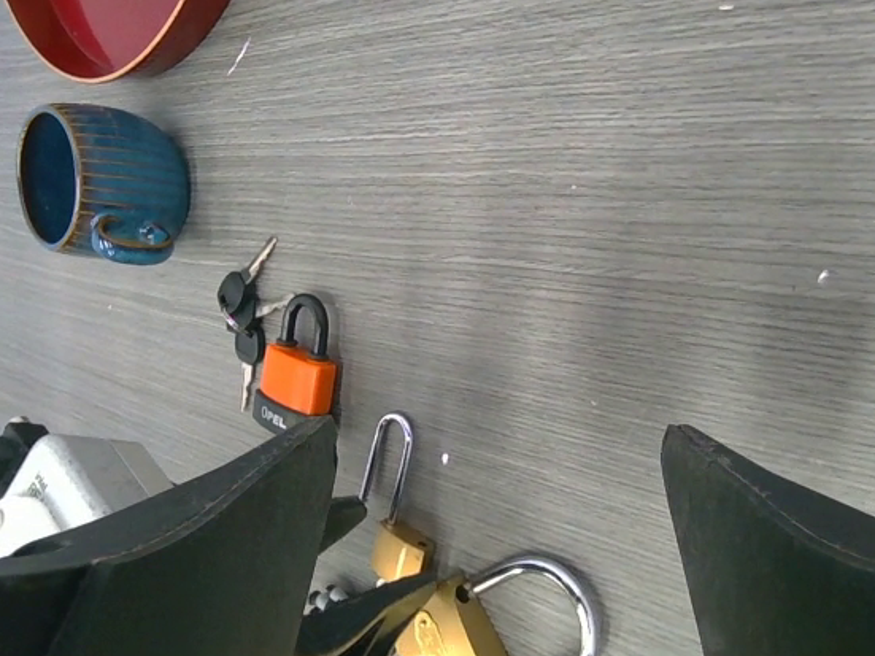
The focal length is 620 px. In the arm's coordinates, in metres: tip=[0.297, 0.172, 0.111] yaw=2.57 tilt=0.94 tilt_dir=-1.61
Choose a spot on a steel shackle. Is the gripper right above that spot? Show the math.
Steel shackle: pixel (513, 567)
Going straight down, the gripper lands at: (648, 392)
Error right in the image ≈ -0.056 m
Error up in the image ≈ -0.081 m
Image right, in the arm's axes = (cos(yaw), sin(yaw)) = (cos(2.57), sin(2.57)) = (-0.841, 0.541)
Image up, in the arm's axes = (-sin(yaw), cos(yaw)) = (-0.541, -0.841)
Move = error right × image right + error up × image up = -0.056 × (-0.841, 0.541) + (-0.081) × (-0.541, -0.841) = (0.091, 0.038) m
Target = tip + move = (0.297, 0.172) + (0.091, 0.038) = (0.388, 0.210) m
Length of the move = √(0.091² + 0.038²) = 0.099 m
Lined up (within 0.02 m)? 0.099 ≥ 0.02, so no
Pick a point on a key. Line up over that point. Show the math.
Key: pixel (238, 289)
Going straight down, the gripper lands at: (648, 392)
Error right in the image ≈ -0.231 m
Error up in the image ≈ 0.037 m
Image right, in the arm's axes = (cos(yaw), sin(yaw)) = (cos(2.57), sin(2.57)) = (-0.841, 0.541)
Image up, in the arm's axes = (-sin(yaw), cos(yaw)) = (-0.541, -0.841)
Move = error right × image right + error up × image up = -0.231 × (-0.841, 0.541) + 0.037 × (-0.541, -0.841) = (0.174, -0.156) m
Target = tip + move = (0.297, 0.172) + (0.174, -0.156) = (0.471, 0.016) m
Length of the move = √(0.174² + (-0.156)²) = 0.234 m
Lined up to begin with (within 0.02 m)? 0.234 ≥ 0.02, so no
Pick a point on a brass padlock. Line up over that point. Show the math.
Brass padlock: pixel (404, 551)
Going straight down, the gripper lands at: (648, 392)
Error right in the image ≈ -0.113 m
Error up in the image ≈ -0.085 m
Image right, in the arm's axes = (cos(yaw), sin(yaw)) = (cos(2.57), sin(2.57)) = (-0.841, 0.541)
Image up, in the arm's axes = (-sin(yaw), cos(yaw)) = (-0.541, -0.841)
Move = error right × image right + error up × image up = -0.113 × (-0.841, 0.541) + (-0.085) × (-0.541, -0.841) = (0.141, 0.010) m
Target = tip + move = (0.297, 0.172) + (0.141, 0.010) = (0.438, 0.182) m
Length of the move = √(0.141² + 0.010²) = 0.141 m
Lined up to begin with (within 0.02 m)? 0.141 ≥ 0.02, so no
